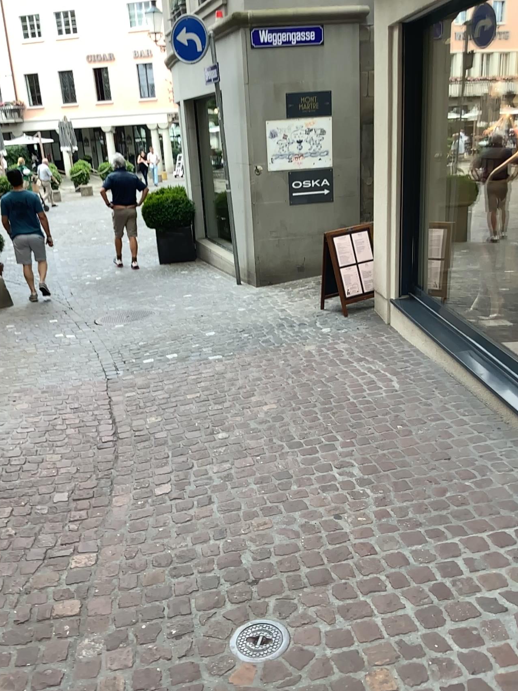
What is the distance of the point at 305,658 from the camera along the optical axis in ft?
6.95

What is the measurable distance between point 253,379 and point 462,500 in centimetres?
214

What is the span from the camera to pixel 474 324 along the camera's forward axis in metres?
4.72

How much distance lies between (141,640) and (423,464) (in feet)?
5.47

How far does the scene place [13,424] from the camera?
4242 millimetres

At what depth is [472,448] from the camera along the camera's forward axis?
341cm

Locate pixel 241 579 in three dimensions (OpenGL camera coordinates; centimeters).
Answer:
(-7, -92, -255)

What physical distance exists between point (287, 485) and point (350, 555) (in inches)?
26.3

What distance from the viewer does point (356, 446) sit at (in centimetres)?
358

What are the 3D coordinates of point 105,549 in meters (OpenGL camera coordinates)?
(-0.67, -0.89, -2.83)

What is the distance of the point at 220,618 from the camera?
2349mm

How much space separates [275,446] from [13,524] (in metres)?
1.42

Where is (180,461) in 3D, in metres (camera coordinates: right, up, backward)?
(-0.43, -0.64, -3.60)

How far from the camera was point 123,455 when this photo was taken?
374 centimetres

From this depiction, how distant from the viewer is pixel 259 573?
8.46ft

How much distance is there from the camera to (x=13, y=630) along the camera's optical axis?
2.35 m

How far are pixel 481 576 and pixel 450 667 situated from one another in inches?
18.6
